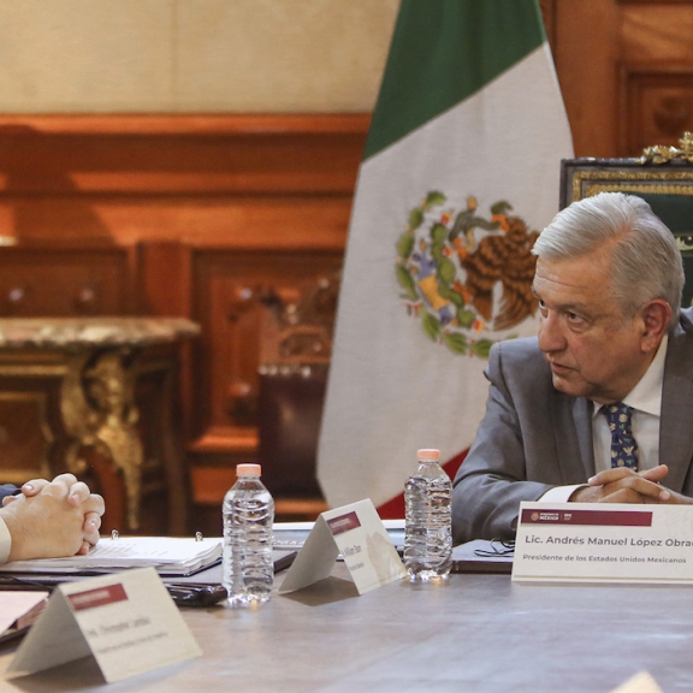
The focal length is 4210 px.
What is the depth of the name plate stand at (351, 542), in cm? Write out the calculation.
Edge pixels: (287, 573), (406, 573)
True size ≈ 16.1 cm
Size in pixels = 406 - 287 = 119 px
Depth = focal length · true size / size in pixels = 4210 · 16.1 / 119 = 569.6 cm
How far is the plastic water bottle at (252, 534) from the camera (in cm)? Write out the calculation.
Edge pixels: (248, 463), (248, 603)
True size ≈ 18.8 cm
Size in pixels = 603 - 463 = 140 px
Depth = focal length · true size / size in pixels = 4210 · 18.8 / 140 = 565.3 cm
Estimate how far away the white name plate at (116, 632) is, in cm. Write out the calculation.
Edge pixels: (6, 674), (194, 637)
True size ≈ 23.9 cm
Size in pixels = √((194 - 6)² + (674 - 637)²) = 192 px
Depth = focal length · true size / size in pixels = 4210 · 23.9 / 192 = 524.1 cm
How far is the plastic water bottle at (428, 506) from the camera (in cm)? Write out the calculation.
Edge pixels: (429, 449), (427, 580)
True size ≈ 18.1 cm
Size in pixels = √((429 - 427)² + (580 - 449)²) = 131 px
Depth = focal length · true size / size in pixels = 4210 · 18.1 / 131 = 581.7 cm
